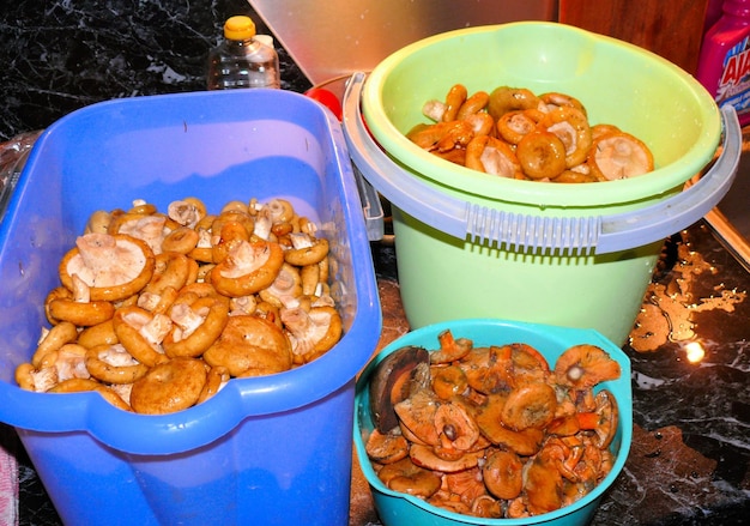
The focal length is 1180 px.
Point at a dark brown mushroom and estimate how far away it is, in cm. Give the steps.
Location: (393, 384)
Opposite edges: (375, 427), (410, 346)
Size in pixels = √((410 − 375)² + (427 − 346)²) = 88 px
Real size ≈ 6.8 cm
Distance = focal length × real size ÷ size in pixels = 1180 × 6.8 ÷ 88 = 91.2 cm
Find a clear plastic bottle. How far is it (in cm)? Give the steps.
Location: (242, 59)
Opposite edges: (224, 23), (256, 86)
Size in pixels = √((256 − 224)² + (86 − 23)²) = 71 px
Real size ≈ 7.3 cm
Distance = focal length × real size ÷ size in pixels = 1180 × 7.3 ÷ 71 = 121.3 cm
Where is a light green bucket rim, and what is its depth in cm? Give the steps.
Location: (545, 191)
Opposite edges: (366, 119), (718, 144)
Size in pixels = √((718 − 366)² + (144 − 119)²) = 353 px
Real size ≈ 26.6 cm
Distance = focal length × real size ÷ size in pixels = 1180 × 26.6 ÷ 353 = 88.9 cm
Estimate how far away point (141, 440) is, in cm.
73.2
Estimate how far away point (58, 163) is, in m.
0.99
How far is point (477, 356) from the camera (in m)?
0.95
